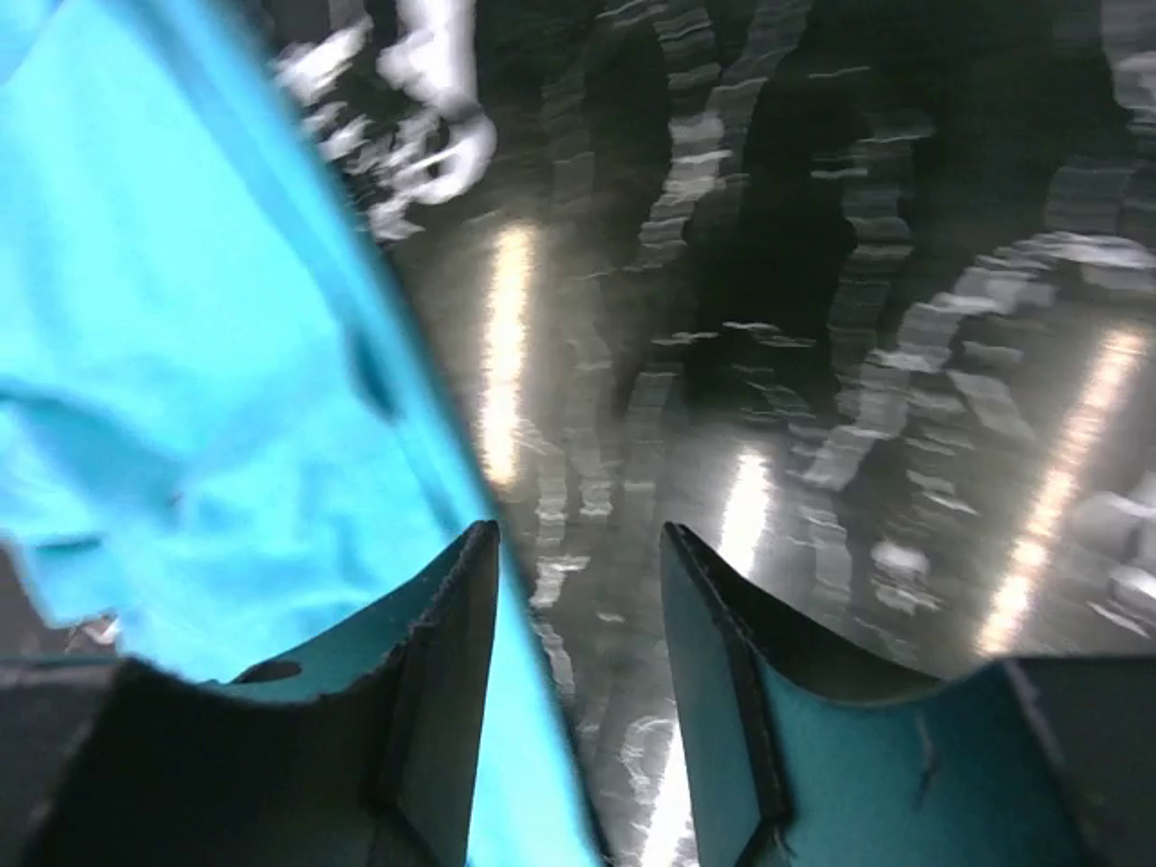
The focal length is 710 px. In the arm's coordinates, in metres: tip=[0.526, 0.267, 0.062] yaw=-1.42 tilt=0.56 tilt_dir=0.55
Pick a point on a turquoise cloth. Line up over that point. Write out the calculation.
Turquoise cloth: at (235, 456)
Going straight down, the gripper lands at: (618, 457)
Gap right in the picture: about -0.108 m
Gap up in the picture: about -0.002 m
Picture right, in the arm's axes = (cos(yaw), sin(yaw)) = (cos(-1.42), sin(-1.42)) = (0.150, -0.989)
Picture up, in the arm's axes = (-sin(yaw), cos(yaw)) = (0.989, 0.150)
Move = gap right * picture right + gap up * picture up = -0.108 * (0.150, -0.989) + (-0.002) * (0.989, 0.150) = (-0.018, 0.107) m
New position = tip + move = (0.526, 0.267) + (-0.018, 0.107) = (0.508, 0.374) m
Distance to move = sqrt((-0.018)^2 + 0.107^2) = 0.109 m
Lined up before the move (within 0.02 m)? 0.109 >= 0.02, so no
